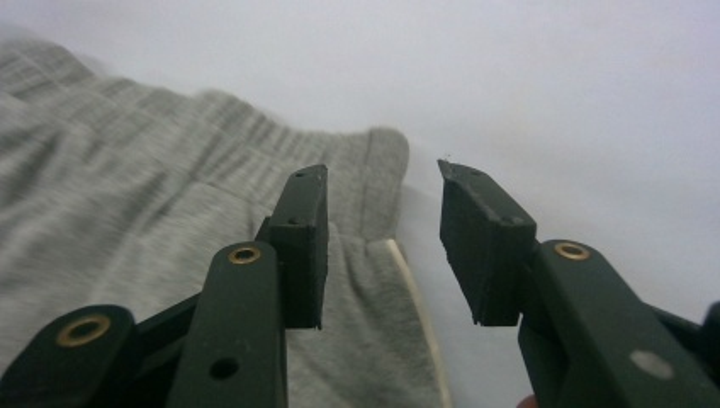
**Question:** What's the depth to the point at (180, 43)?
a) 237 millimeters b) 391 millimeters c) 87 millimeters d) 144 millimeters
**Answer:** a)

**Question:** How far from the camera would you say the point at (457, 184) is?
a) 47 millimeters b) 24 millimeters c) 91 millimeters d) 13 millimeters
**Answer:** c)

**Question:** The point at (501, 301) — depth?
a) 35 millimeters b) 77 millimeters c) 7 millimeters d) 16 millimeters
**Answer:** b)

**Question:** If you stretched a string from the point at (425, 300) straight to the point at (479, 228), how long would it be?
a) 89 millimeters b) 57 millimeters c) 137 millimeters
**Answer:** b)

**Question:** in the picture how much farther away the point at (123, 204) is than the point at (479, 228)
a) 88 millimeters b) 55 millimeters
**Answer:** a)

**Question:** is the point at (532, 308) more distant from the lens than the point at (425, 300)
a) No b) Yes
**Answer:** a)

